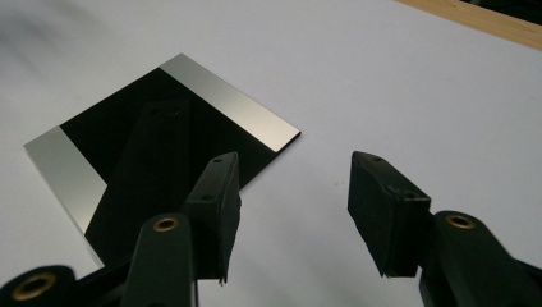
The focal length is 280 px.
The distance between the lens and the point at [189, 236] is 6.3 cm.
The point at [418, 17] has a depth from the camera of 31.6 cm.
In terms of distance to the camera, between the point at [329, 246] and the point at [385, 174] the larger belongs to the point at [329, 246].
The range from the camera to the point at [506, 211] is 18.5 cm.
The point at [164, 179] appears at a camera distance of 19.9 cm.
